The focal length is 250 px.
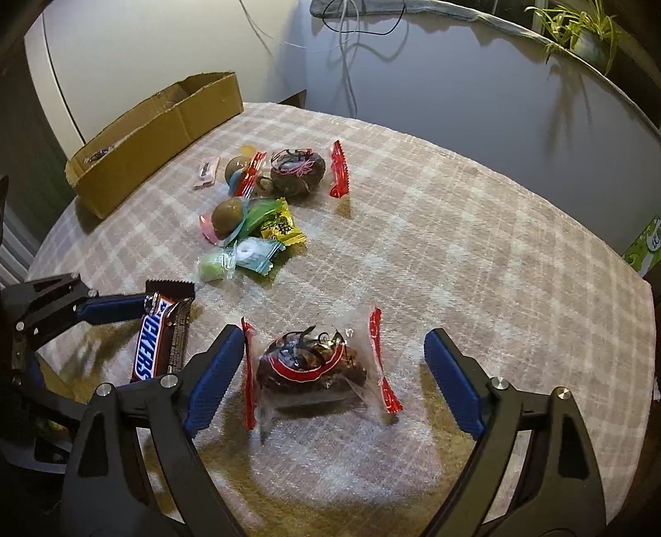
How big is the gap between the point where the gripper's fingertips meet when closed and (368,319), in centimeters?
2.2

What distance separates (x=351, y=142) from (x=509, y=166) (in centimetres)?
52.7

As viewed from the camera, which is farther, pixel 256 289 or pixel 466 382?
pixel 256 289

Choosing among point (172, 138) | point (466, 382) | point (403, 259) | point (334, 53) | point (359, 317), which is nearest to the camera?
point (466, 382)

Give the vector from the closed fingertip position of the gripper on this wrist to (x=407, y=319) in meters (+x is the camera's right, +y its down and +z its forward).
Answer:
(0.042, -0.003, 0.009)

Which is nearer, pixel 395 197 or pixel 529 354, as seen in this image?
pixel 529 354

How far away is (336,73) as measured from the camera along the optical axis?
23.08 inches

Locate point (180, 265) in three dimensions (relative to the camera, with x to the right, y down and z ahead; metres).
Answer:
(-0.112, 0.004, 0.164)

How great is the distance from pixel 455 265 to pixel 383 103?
0.617 m

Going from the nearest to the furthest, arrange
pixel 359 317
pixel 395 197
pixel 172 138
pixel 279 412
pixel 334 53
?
1. pixel 279 412
2. pixel 359 317
3. pixel 395 197
4. pixel 172 138
5. pixel 334 53

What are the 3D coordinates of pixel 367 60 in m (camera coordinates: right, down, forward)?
(0.093, -0.525, 0.511)

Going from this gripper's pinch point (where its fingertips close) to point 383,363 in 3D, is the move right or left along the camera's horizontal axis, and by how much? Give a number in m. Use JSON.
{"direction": "right", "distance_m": 0.026}

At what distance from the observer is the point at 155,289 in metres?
0.131

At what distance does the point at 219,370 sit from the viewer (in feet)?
0.274

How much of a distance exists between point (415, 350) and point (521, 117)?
0.613 m

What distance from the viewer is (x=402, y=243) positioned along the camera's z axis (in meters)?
0.168

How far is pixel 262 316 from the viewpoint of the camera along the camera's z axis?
143 mm

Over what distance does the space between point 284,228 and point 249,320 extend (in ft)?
0.210

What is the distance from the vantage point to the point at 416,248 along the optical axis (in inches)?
6.51

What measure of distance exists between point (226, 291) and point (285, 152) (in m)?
0.114

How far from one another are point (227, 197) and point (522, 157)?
0.659 meters

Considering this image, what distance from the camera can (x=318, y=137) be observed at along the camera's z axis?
0.248 meters

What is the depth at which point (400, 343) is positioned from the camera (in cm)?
13.1

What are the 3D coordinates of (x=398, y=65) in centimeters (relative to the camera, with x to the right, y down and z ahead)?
(16.5, -48.7, 48.3)

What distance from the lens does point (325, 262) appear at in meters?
0.163

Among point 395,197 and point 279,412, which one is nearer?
point 279,412

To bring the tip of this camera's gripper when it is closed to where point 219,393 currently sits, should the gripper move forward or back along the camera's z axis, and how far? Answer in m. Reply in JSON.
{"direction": "back", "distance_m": 0.049}
